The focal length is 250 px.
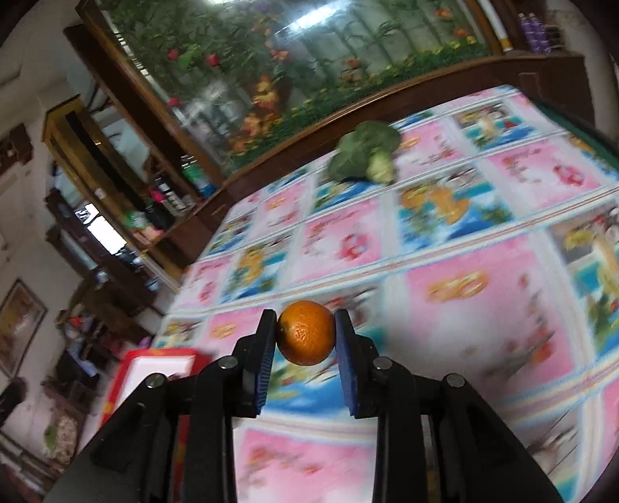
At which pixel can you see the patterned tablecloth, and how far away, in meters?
(485, 312), 0.142 meters

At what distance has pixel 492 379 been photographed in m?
0.11

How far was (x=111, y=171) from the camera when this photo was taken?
5.203 ft

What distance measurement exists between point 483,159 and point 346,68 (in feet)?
3.42

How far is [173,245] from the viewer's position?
2016 mm

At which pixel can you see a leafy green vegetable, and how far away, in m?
(364,152), 0.327 m

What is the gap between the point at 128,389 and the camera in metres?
0.31

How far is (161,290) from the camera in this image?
3.28m

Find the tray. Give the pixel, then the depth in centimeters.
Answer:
(158,363), 31.8 centimeters

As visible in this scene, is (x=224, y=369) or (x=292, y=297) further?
(x=292, y=297)

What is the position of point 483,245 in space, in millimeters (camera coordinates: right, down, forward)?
(154, -6, 178)

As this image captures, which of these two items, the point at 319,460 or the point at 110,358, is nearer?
the point at 319,460

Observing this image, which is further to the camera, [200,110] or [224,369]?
[200,110]

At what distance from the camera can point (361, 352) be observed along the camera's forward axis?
8.7cm

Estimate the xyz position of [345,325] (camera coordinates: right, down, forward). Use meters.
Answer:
(0.016, 0.032, 0.103)

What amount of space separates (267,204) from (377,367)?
0.50 meters

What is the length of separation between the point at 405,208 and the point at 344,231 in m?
0.08

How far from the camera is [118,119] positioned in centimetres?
285.1

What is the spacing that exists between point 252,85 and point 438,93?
36.35 inches

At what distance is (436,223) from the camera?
0.756ft
